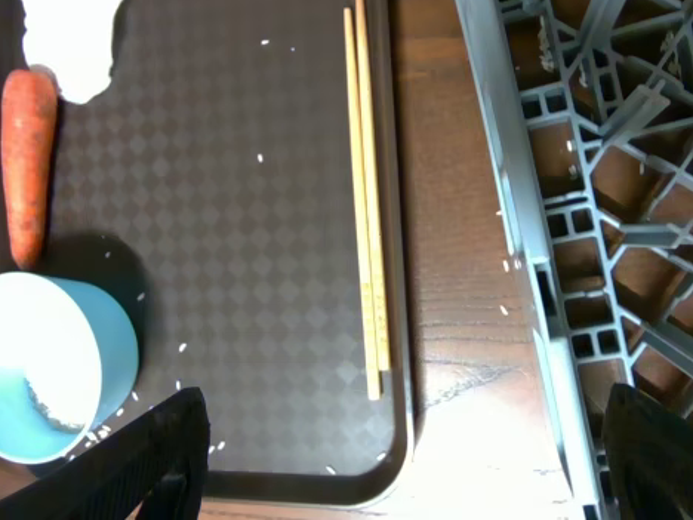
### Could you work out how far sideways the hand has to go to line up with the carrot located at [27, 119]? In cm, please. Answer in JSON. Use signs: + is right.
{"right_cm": -25.8}

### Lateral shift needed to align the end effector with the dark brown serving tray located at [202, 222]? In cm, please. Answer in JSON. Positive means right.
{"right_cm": -14.0}

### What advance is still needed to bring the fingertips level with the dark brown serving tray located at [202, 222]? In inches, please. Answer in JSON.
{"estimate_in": 8.9}

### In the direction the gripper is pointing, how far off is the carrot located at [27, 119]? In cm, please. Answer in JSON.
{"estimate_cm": 25.3}

